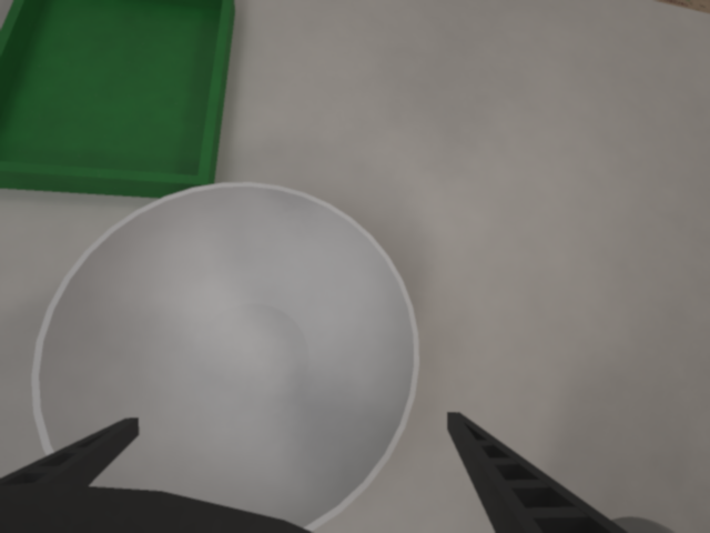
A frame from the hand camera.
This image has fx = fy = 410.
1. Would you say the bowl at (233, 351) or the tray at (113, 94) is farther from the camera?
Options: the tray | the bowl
the tray
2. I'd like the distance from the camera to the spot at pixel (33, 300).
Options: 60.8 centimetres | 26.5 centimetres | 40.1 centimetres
26.5 centimetres
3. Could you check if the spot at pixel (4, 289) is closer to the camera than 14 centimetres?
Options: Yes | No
No
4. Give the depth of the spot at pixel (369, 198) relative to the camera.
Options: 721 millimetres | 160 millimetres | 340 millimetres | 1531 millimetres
340 millimetres
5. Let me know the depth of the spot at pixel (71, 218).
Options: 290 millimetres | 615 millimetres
290 millimetres
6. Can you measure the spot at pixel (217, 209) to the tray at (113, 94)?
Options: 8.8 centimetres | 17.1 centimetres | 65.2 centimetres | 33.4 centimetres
17.1 centimetres
